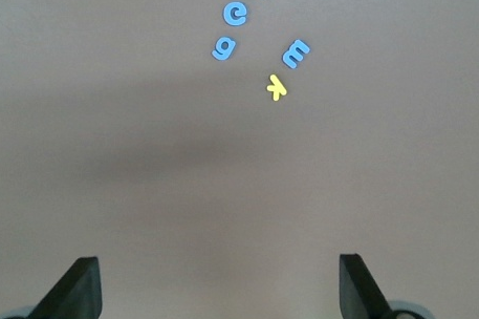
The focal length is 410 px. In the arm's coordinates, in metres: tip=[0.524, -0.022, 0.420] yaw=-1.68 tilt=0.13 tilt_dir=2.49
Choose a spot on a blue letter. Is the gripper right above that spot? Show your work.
Blue letter: at (235, 7)
Where the gripper would land: (256, 88)
Offset right in the image ≈ -0.028 m
Offset up in the image ≈ 0.112 m
Image right, in the arm's axes = (cos(yaw), sin(yaw)) = (cos(-1.68), sin(-1.68)) = (-0.109, -0.994)
Image up, in the arm's axes = (-sin(yaw), cos(yaw)) = (0.994, -0.109)
Move = offset right × image right + offset up × image up = -0.028 × (-0.109, -0.994) + 0.112 × (0.994, -0.109) = (0.114, 0.016) m
New position = tip + move = (0.524, -0.022) + (0.114, 0.016) = (0.638, -0.006) m
Length of the move = √(0.114² + 0.016²) = 0.115 m
Lined up (within 0.02 m)? 0.115 ≥ 0.02, so no
